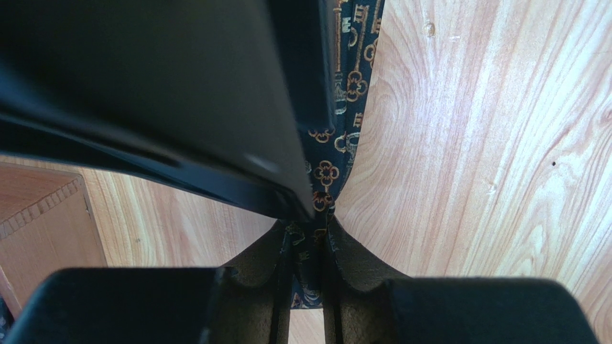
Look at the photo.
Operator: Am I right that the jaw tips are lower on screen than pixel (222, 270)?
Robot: no
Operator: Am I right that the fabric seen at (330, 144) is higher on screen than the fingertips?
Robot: yes
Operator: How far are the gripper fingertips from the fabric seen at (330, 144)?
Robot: 42 mm
